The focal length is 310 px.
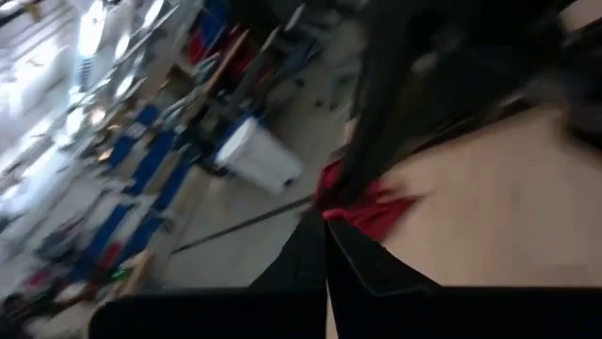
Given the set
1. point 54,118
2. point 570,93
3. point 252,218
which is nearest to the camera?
point 570,93

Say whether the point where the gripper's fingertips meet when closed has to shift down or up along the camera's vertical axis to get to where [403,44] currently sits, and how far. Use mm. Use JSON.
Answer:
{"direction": "up", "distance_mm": 70}

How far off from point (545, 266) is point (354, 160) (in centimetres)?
24.2

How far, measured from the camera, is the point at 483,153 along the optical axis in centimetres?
37.8

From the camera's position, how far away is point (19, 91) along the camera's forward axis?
3.887 metres

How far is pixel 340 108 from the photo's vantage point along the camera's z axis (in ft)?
9.164

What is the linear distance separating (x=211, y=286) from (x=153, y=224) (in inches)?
89.96

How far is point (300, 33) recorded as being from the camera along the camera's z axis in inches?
105.23

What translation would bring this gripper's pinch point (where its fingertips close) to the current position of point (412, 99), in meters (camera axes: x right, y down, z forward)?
(0.035, -0.049, 0.017)

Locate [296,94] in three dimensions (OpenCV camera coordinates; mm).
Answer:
(-83, -1049, 4130)

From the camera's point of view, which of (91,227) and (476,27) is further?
(91,227)

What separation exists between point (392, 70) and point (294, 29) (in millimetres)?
2682

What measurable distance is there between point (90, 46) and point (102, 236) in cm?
267.2

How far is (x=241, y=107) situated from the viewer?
147.00 inches

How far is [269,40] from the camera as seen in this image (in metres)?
3.089

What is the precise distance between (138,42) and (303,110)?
2729 mm

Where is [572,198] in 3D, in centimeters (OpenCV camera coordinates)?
(24.8, 2.4, 27.7)

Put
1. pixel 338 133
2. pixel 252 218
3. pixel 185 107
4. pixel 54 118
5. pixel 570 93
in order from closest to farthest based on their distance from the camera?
pixel 570 93 → pixel 338 133 → pixel 252 218 → pixel 185 107 → pixel 54 118

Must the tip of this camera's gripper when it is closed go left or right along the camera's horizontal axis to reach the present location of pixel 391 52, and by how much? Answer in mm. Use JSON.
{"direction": "right", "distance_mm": 27}

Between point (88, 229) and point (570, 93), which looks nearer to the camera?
point (570, 93)

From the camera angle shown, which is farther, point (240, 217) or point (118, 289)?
point (240, 217)

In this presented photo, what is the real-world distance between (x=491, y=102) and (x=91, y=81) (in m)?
5.210

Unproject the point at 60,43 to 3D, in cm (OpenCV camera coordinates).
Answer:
(-320.8, -169.7, 398.4)

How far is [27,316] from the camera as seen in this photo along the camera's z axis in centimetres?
249.6

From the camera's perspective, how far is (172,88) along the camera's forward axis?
423.1 centimetres

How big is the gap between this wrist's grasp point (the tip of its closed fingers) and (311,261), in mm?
42

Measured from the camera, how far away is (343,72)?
119.55 inches
